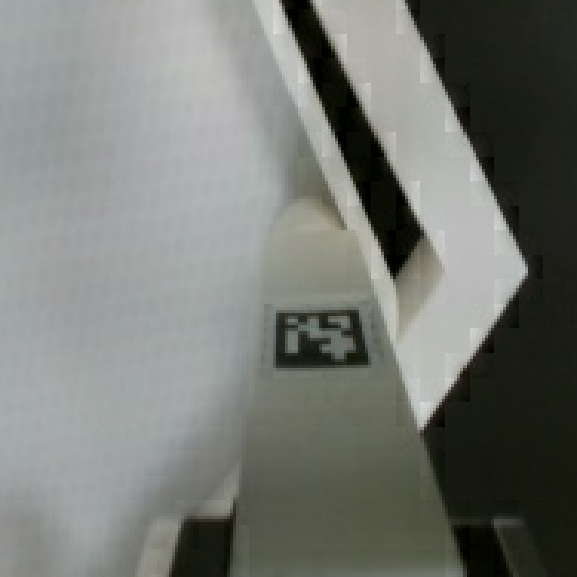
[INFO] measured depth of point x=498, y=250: 16.0 cm.
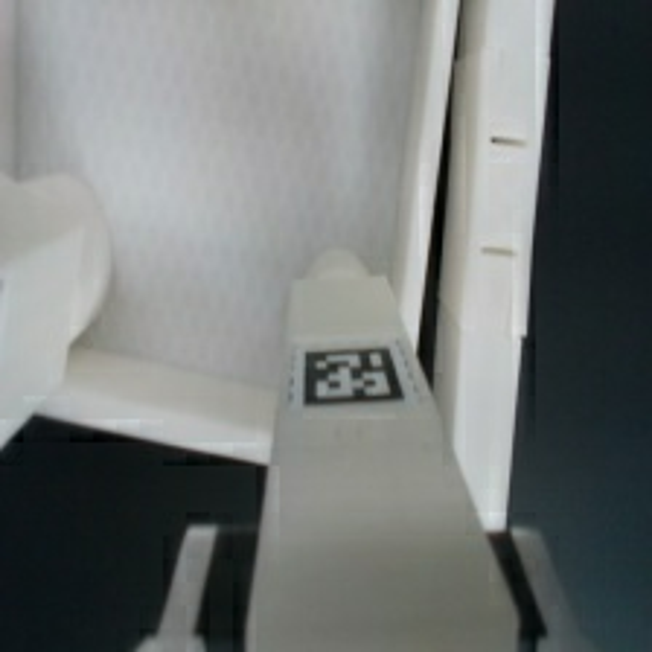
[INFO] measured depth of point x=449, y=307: 16.8 cm.
